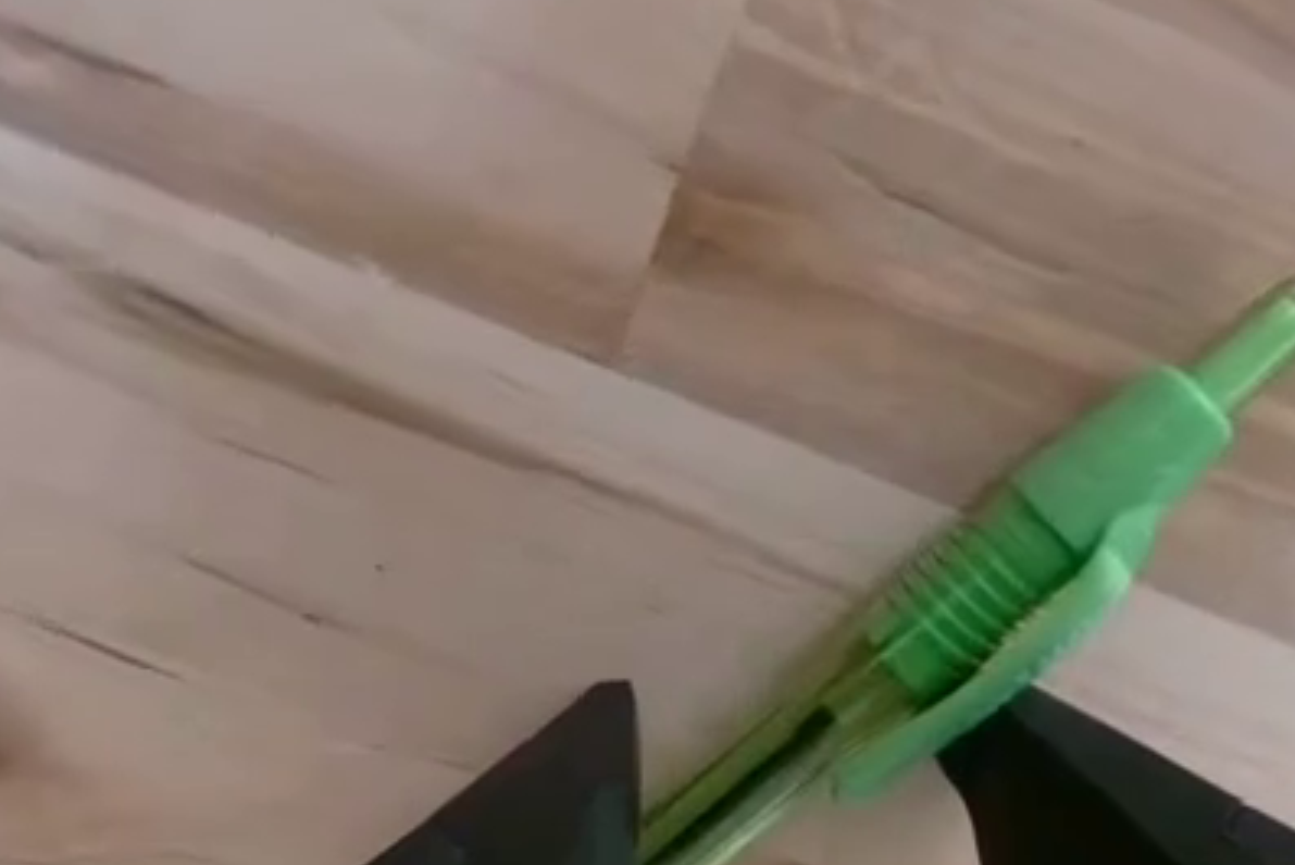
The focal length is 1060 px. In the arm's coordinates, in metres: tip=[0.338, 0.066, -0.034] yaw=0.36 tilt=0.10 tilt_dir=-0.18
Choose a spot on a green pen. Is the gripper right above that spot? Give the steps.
Green pen: pixel (996, 569)
Spot straight below the gripper: (808, 714)
Error right in the picture ≈ 0.008 m
Error up in the picture ≈ 0.028 m
Picture right, in the arm's axes = (cos(yaw), sin(yaw)) = (cos(0.36), sin(0.36)) = (0.936, 0.352)
Picture up, in the arm's axes = (-sin(yaw), cos(yaw)) = (-0.352, 0.936)
Move = error right * picture right + error up * picture up = 0.008 * (0.936, 0.352) + 0.028 * (-0.352, 0.936) = (-0.002, 0.029) m
Goal = tip + move = (0.338, 0.066) + (-0.002, 0.029) = (0.336, 0.095) m
Distance to move = sqrt((-0.002)^2 + 0.029^2) = 0.029 m
Lined up (within 0.02 m)? 0.029 >= 0.02, so no
